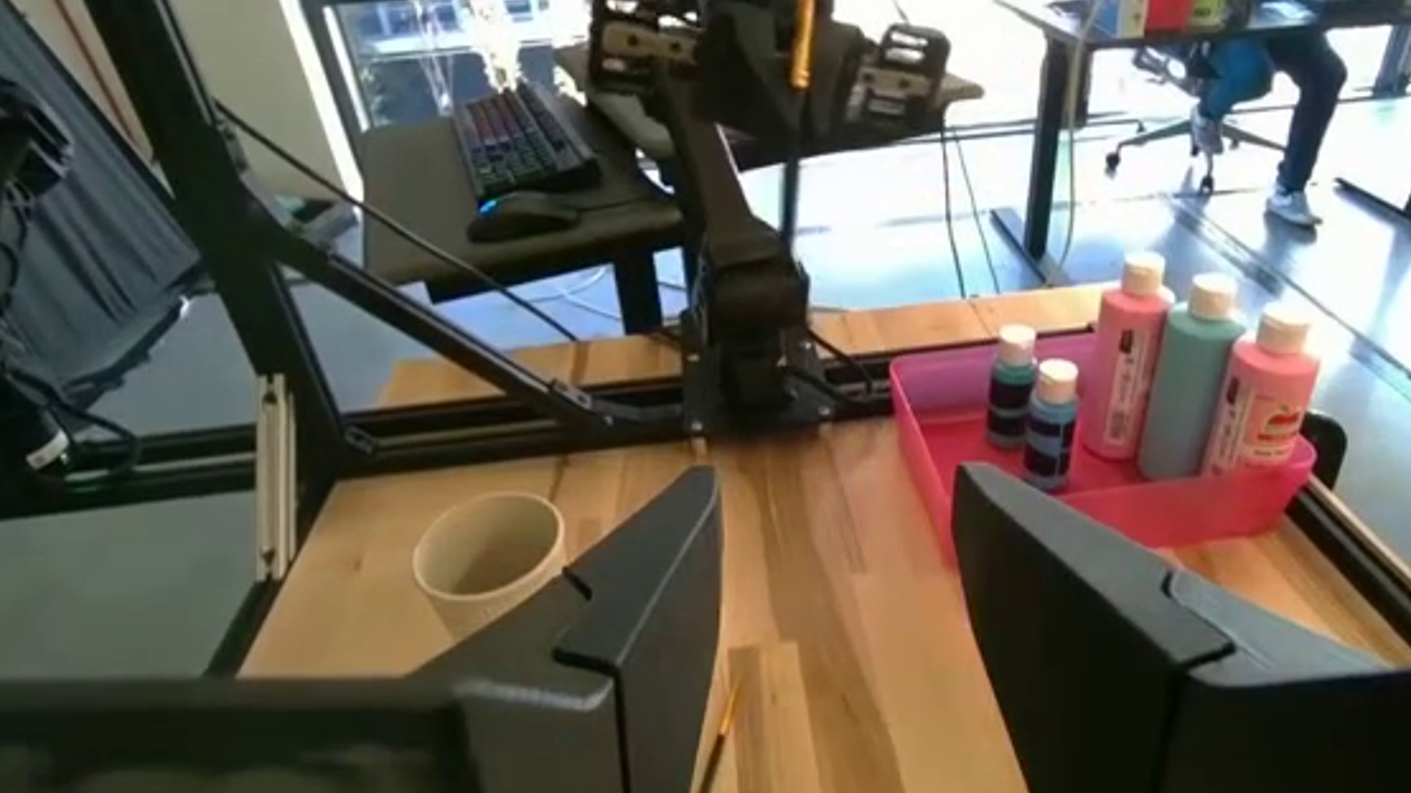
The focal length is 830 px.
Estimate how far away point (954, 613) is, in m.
0.530
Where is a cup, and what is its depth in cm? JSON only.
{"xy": [489, 555], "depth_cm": 48.8}
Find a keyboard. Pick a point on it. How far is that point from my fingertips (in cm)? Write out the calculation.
Where the fingertips would meet: pixel (854, 494), depth ≈ 10.9 cm
Keyboard: pixel (530, 153), depth ≈ 106.1 cm
Ahead = object depth - fingertip depth = 106.1 - 10.9 = 95.2 cm
Right of the fingertips ≈ -32.4 cm
Down from the fingertips ≈ -27.6 cm
Distance = √(ahead² + right² + down²) = √(95.2² + (-32.4)² + (-27.6)²) = 104.3 cm
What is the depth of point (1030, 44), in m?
3.448
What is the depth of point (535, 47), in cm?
333.4
